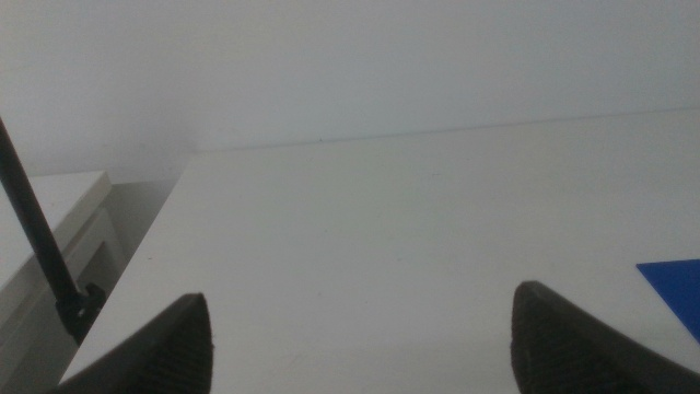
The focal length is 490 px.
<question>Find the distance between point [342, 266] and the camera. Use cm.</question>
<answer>About 41 centimetres</answer>
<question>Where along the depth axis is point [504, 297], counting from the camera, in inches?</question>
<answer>About 14 inches</answer>
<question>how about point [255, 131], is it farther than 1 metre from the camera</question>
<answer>No</answer>
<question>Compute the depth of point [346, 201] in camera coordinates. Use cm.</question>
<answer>About 51 centimetres</answer>
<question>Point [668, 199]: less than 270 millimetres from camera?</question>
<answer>No</answer>
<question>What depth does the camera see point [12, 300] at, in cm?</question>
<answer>About 43 centimetres</answer>
